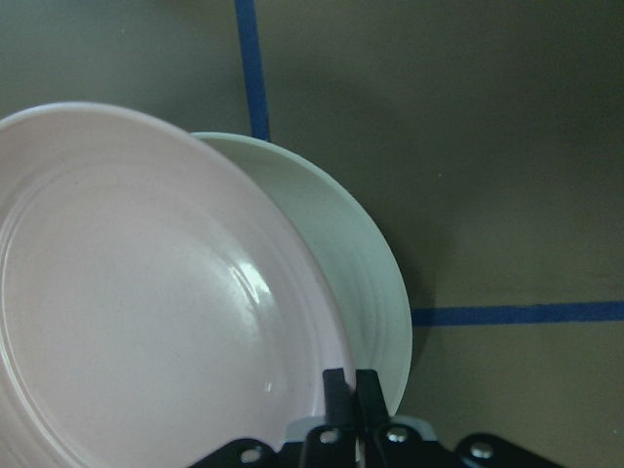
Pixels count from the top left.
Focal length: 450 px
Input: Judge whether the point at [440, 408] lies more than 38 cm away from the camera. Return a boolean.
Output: False
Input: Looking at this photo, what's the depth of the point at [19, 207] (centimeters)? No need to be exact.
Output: 19 cm.
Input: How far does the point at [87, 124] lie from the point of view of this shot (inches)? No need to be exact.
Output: 6 in.
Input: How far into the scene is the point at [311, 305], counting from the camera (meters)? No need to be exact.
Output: 0.16 m.
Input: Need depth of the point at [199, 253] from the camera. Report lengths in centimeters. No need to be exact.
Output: 17 cm.
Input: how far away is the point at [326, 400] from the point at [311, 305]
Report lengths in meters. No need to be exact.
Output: 0.03 m.
